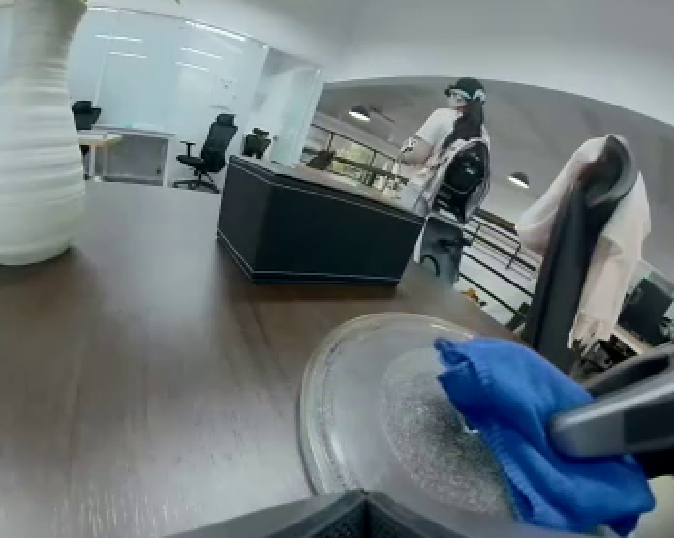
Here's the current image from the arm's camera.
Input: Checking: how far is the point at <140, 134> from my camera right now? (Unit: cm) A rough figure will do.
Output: 340 cm
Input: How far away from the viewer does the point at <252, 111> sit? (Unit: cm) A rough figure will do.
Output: 472 cm
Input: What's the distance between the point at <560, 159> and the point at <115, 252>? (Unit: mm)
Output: 5342 mm
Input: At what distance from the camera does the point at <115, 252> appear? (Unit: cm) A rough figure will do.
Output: 25 cm
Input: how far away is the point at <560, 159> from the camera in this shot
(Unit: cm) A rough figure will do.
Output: 383 cm
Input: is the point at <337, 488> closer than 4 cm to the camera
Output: No
